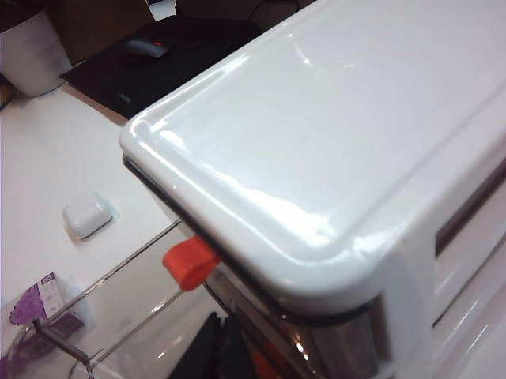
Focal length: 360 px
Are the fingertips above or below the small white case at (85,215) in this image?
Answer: below
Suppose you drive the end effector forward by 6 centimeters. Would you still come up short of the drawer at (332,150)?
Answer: no
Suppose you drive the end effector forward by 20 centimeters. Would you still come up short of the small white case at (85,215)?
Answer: yes
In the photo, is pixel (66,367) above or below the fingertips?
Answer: below
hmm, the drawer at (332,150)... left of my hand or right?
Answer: right
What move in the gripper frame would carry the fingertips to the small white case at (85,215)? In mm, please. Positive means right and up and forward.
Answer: [-172, -136, 235]
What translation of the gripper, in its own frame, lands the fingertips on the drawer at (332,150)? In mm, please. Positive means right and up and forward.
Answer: [31, 34, 39]
